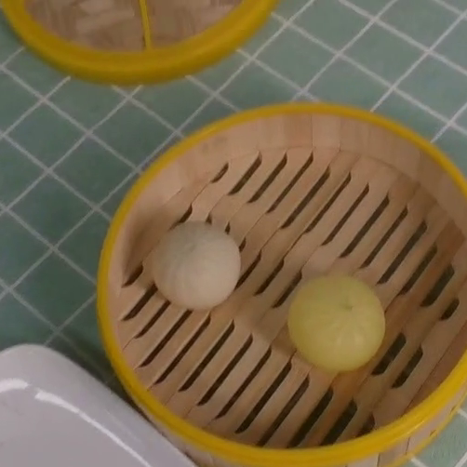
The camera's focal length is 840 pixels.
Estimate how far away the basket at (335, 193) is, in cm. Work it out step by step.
Actual span ≈ 23.1 cm
Edge pixels: (168, 438), (433, 146)
Apparent span = √((433 − 168)² + (438 − 146)²) = 394 px
Depth = focal length × actual span / apparent span = 840 × 23.1 / 394 = 49.2 cm
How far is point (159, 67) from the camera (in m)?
0.61
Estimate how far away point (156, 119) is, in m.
0.61
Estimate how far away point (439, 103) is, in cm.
59.3
